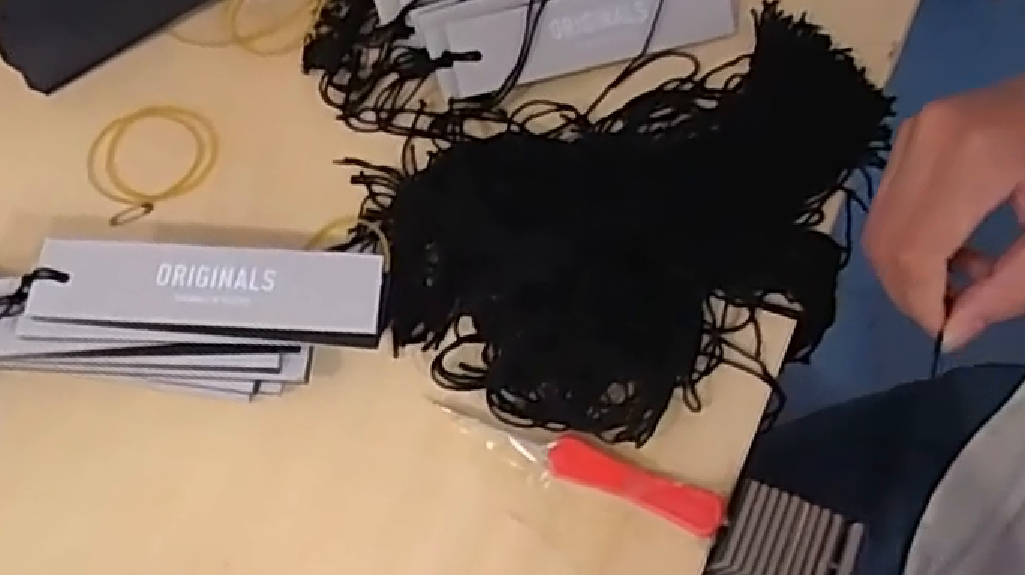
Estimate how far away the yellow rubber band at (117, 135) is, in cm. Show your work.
Endpoints: (87, 157), (217, 156)
Real size ≈ 5.7 cm
Apparent size = √((217 − 87)² + (157 − 156)²) = 130 px
Focal length ≈ 900 px
Depth = focal length × real size ÷ apparent size = 900 × 5.7 ÷ 130 = 39.5 cm
